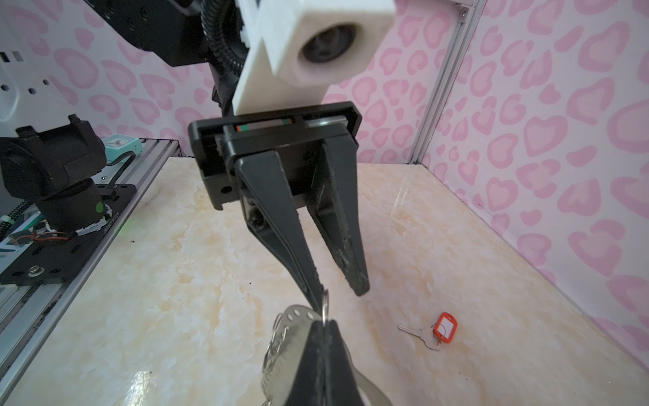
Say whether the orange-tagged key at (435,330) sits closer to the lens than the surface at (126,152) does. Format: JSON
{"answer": true}
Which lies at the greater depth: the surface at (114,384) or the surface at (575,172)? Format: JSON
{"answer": "surface at (575,172)"}
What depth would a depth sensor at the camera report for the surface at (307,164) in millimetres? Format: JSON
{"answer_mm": 140}
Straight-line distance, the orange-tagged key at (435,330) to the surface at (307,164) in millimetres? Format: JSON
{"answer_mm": 281}
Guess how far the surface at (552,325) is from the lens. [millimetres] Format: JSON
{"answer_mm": 332}
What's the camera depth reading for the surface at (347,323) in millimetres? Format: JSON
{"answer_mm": 291}
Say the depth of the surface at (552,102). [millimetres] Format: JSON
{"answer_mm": 422}
